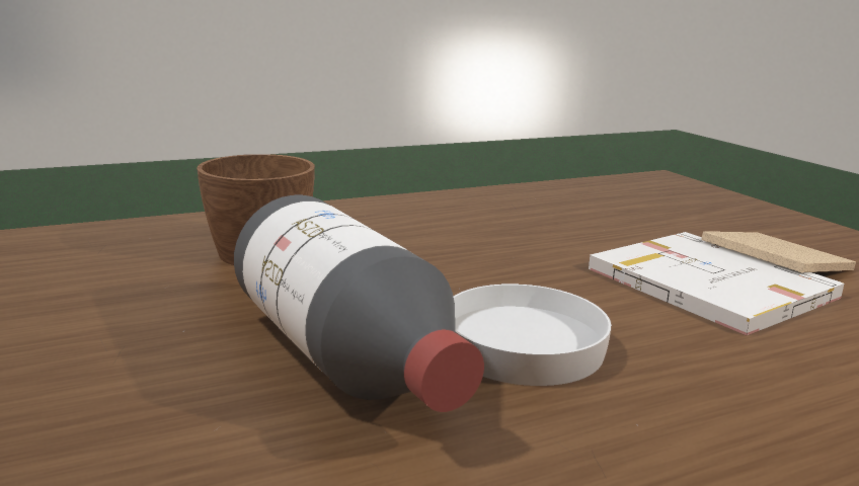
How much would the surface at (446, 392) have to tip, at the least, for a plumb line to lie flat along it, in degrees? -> 0 deg.
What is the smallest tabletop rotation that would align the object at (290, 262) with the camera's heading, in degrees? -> 33 deg.
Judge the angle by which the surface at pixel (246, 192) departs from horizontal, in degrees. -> 86 deg.
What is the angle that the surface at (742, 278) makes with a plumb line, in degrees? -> 90 deg.
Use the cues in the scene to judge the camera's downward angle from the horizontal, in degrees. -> 19 deg.
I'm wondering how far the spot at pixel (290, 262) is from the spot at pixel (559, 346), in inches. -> 5.8 inches.
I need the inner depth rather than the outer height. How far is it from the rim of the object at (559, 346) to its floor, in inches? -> 0.5 inches.
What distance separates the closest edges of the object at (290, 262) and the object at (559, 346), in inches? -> 0.5 inches.
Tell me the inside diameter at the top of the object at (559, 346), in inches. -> 3.4 inches.
